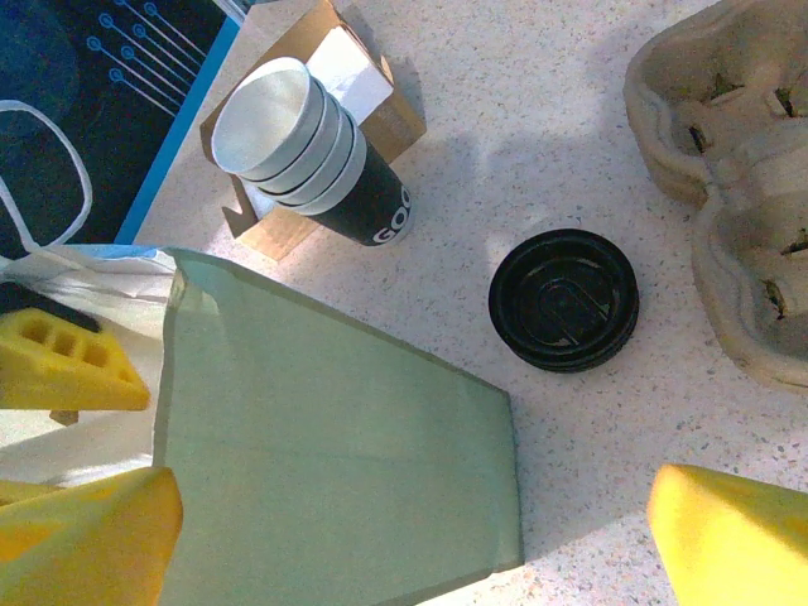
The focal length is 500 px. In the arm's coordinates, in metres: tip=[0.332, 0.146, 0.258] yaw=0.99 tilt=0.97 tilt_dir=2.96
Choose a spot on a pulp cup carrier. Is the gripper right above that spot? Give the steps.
Pulp cup carrier: at (739, 191)
Spot straight below the gripper: (618, 510)
Offset right in the picture ≈ 0.092 m
Offset up in the picture ≈ 0.143 m
Picture right, in the arm's axes = (cos(yaw), sin(yaw)) = (cos(0.99), sin(0.99)) = (0.549, 0.836)
Picture up, in the arm's axes = (-sin(yaw), cos(yaw)) = (-0.836, 0.549)
Move = offset right × picture right + offset up × picture up = 0.092 × (0.549, 0.836) + 0.143 × (-0.836, 0.549) = (-0.069, 0.155) m
Goal = tip + move = (0.332, 0.146) + (-0.069, 0.155) = (0.263, 0.301) m
Distance to move = √((-0.069)² + 0.155²) = 0.170 m
Lined up (within 0.02 m)? 0.170 ≥ 0.02, so no
